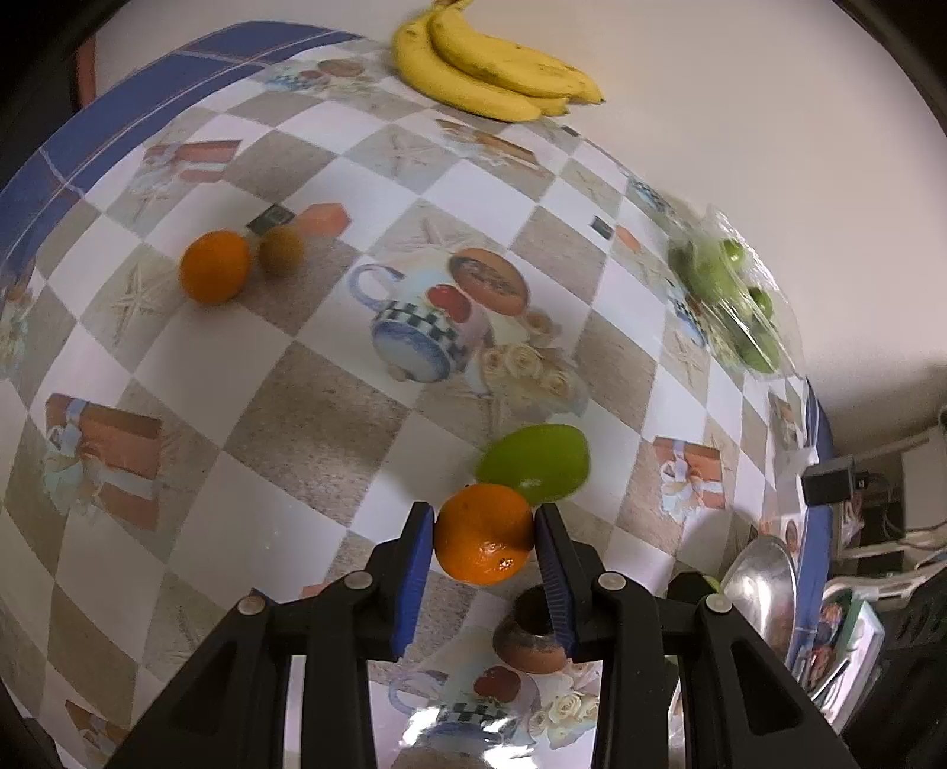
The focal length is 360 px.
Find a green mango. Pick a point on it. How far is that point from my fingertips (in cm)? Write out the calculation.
Where the fingertips would meet: at (479, 511), depth ≈ 13.1 cm
Green mango: at (540, 460), depth ≈ 15.2 cm
Ahead = object depth - fingertip depth = 15.2 - 13.1 = 2.1 cm
Right of the fingertips ≈ 2.6 cm
Down from the fingertips ≈ -1.6 cm
Distance = sqrt(ahead^2 + right^2 + down^2) = sqrt(2.1^2 + 2.6^2 + (-1.6)^2) = 3.7 cm
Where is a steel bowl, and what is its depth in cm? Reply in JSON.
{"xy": [757, 583], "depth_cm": 24.8}
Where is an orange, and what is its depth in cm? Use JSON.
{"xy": [485, 524], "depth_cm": 11.3}
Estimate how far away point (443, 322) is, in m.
0.185
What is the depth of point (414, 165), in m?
0.206
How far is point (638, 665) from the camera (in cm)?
5.0
